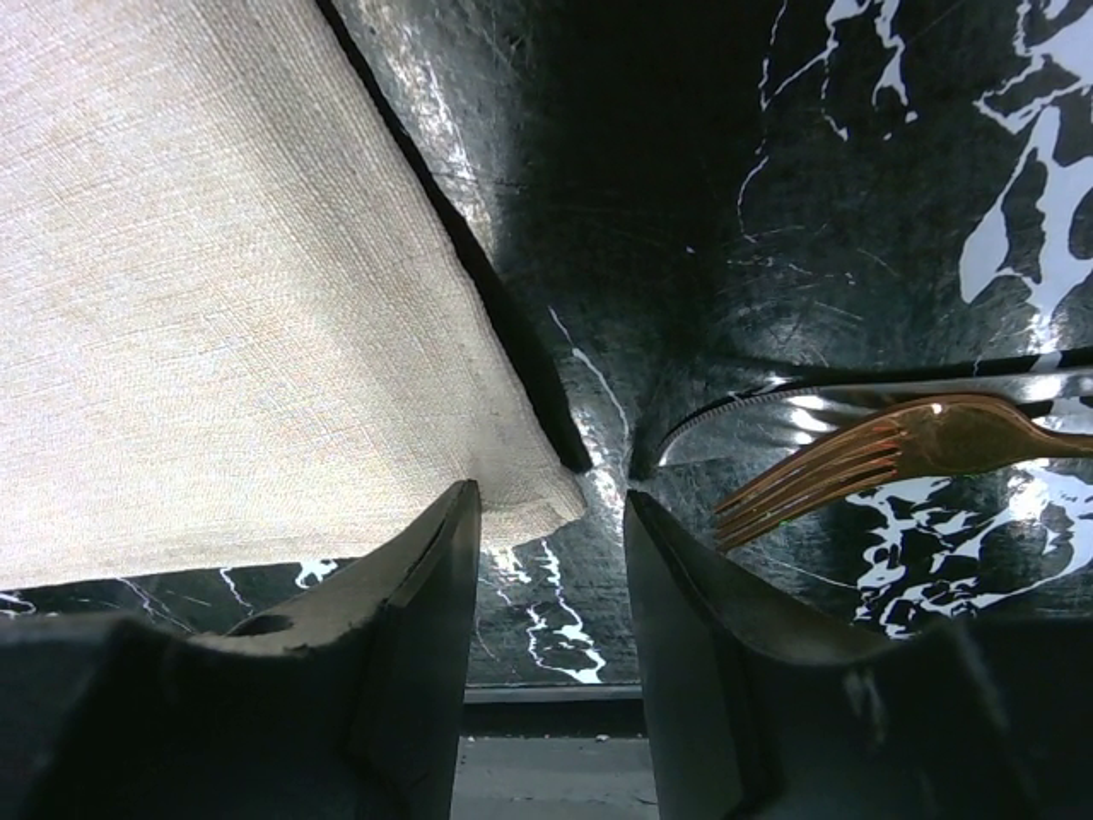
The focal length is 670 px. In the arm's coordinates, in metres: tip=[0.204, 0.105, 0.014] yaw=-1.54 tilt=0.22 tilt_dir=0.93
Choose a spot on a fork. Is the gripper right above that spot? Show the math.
Fork: at (888, 448)
Spot straight below the gripper: (548, 491)
Error right in the picture ~ 0.068 m
Error up in the picture ~ 0.024 m
Picture right, in the arm's axes = (cos(yaw), sin(yaw)) = (cos(-1.54), sin(-1.54)) = (0.031, -1.000)
Picture up, in the arm's axes = (-sin(yaw), cos(yaw)) = (1.000, 0.031)
Move = error right * picture right + error up * picture up = 0.068 * (0.031, -1.000) + 0.024 * (1.000, 0.031) = (0.026, -0.067) m
Goal = tip + move = (0.204, 0.105) + (0.026, -0.067) = (0.230, 0.038) m
Distance to move = sqrt(0.026**2 + (-0.067)**2) = 0.072 m
Lined up (within 0.02 m)? 0.072 >= 0.02, so no
